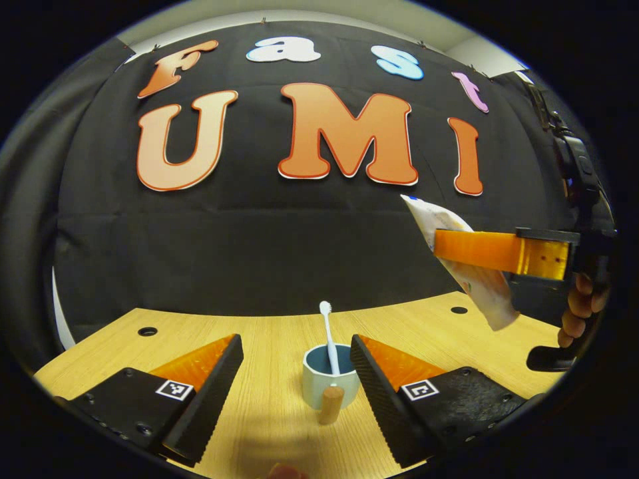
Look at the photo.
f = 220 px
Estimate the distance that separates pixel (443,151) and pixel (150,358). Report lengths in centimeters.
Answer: 99.2 cm
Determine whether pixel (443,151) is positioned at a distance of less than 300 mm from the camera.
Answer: No
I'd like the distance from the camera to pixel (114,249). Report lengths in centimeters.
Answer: 41.5 cm
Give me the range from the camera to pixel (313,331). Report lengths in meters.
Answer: 0.485 m
